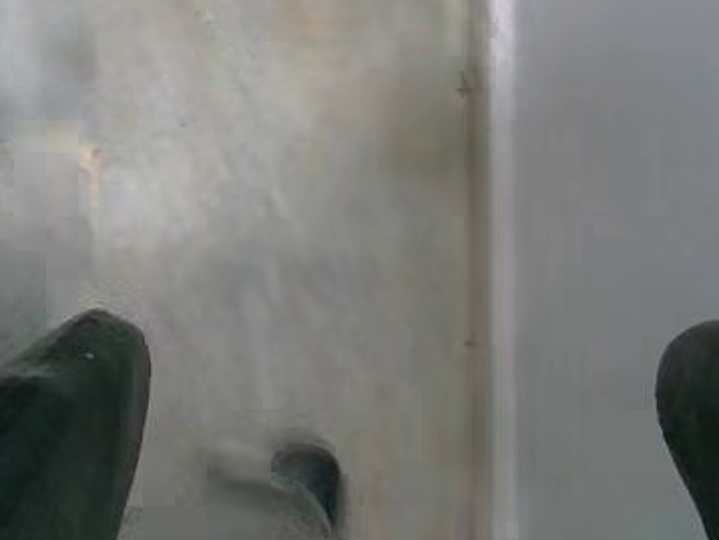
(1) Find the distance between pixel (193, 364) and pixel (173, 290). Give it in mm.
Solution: 61 millimeters
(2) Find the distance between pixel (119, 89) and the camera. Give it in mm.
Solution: 654 millimeters
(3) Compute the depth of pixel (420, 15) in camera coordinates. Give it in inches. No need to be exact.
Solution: 26 inches
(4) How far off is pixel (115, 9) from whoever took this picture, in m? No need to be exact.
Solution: 0.66 meters
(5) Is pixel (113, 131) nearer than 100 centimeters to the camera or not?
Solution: yep
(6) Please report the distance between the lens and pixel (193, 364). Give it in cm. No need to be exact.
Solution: 65 centimeters
